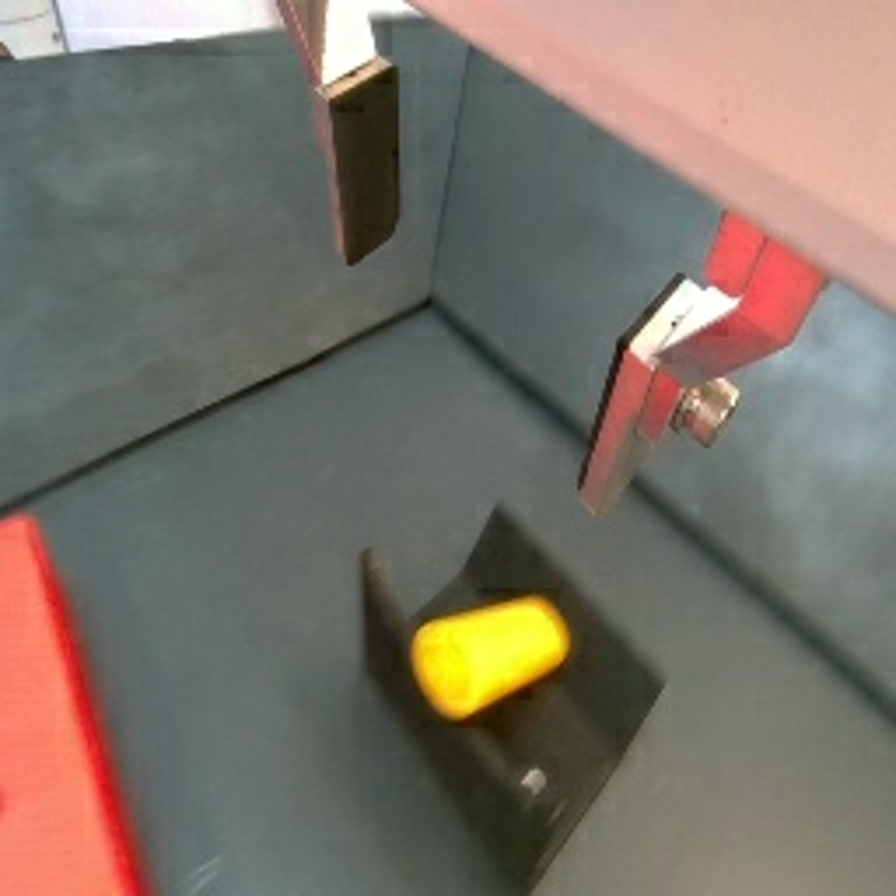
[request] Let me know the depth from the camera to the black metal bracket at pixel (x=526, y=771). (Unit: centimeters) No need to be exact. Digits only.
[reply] 27
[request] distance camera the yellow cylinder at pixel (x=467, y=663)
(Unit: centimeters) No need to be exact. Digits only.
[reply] 22
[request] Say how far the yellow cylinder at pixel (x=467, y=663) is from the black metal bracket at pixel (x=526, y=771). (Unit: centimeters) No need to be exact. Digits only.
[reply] 8
